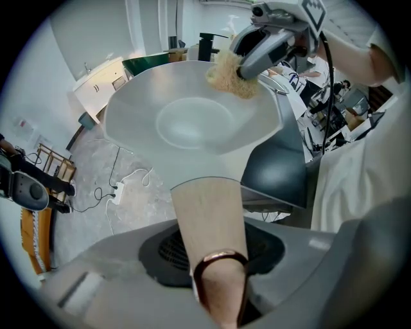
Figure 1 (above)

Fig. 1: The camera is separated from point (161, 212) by 83.3 cm.
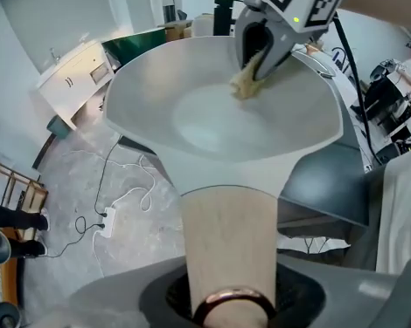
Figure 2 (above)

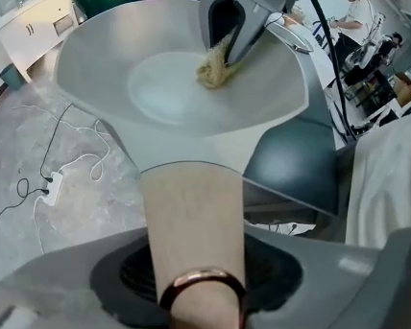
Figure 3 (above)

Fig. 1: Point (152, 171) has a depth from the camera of 94.4 cm.
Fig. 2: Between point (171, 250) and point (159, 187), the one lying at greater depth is point (159, 187).
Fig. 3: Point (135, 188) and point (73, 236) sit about 54.4 cm from each other.
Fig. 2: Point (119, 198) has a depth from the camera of 97.1 cm.
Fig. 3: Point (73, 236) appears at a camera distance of 67.9 cm.
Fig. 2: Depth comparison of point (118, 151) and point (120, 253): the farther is point (118, 151).
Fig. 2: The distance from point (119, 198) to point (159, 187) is 35.5 cm.
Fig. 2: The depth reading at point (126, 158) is 114.7 cm.
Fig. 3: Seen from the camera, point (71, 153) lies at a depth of 79.3 cm.
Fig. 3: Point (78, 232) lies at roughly 69.9 cm from the camera.
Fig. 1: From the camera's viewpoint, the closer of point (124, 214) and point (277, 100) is point (277, 100).
